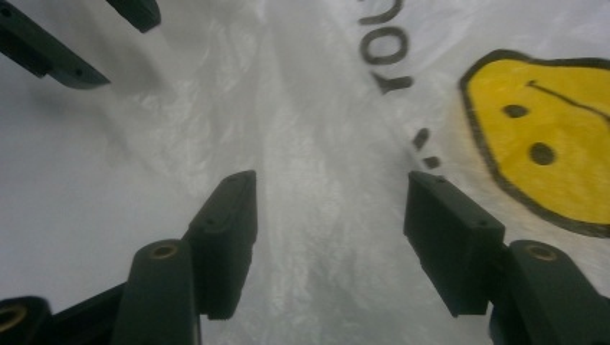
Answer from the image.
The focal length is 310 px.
What is the direct line distance between the surface at (30, 312) and the surface at (212, 291)?
My estimate is 3.2 cm.

How much distance separates the camera from the surface at (143, 29)?
Maybe 13.2 cm.

how far is the surface at (438, 275) from the surface at (143, 29) in real life
About 14.5 cm apart.

